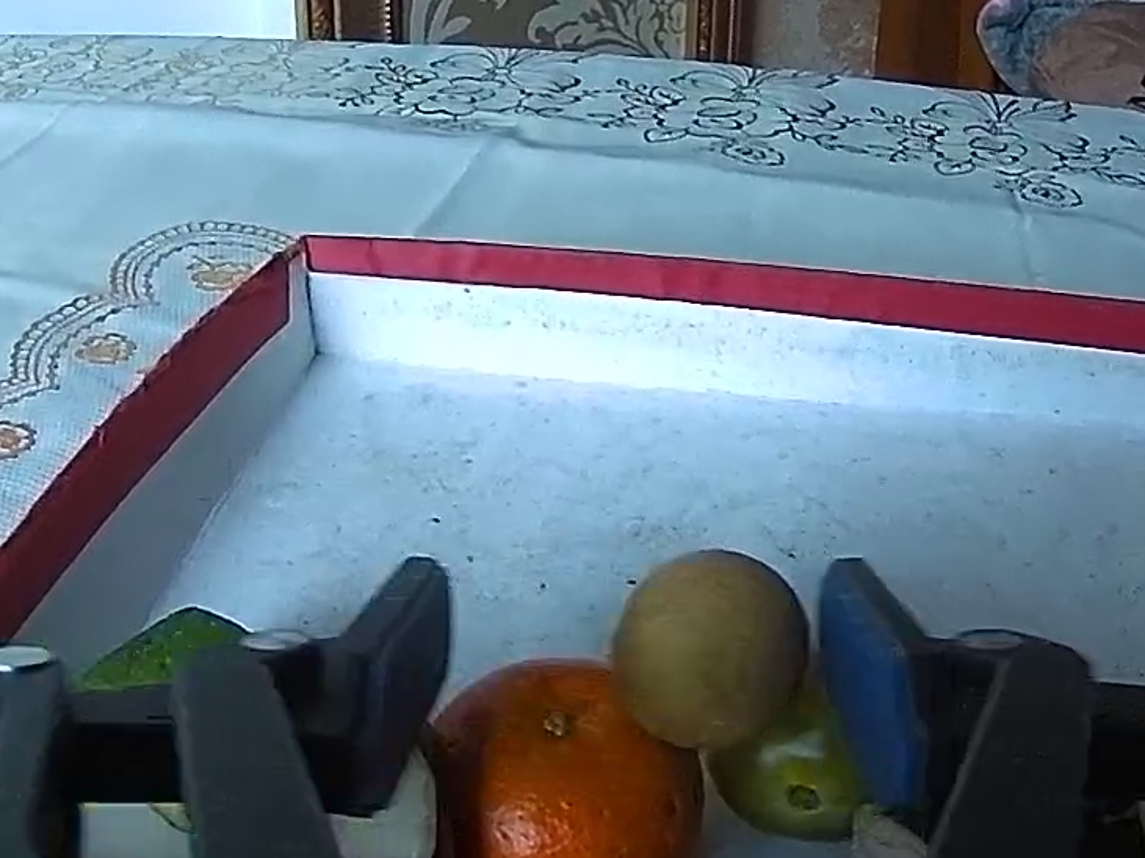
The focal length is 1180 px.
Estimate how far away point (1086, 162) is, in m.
0.486
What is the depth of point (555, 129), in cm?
48.6
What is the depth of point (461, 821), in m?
0.151
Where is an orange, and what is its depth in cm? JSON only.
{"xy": [567, 785], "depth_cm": 15.2}
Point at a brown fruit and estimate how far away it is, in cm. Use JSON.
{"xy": [708, 644], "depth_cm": 15.7}
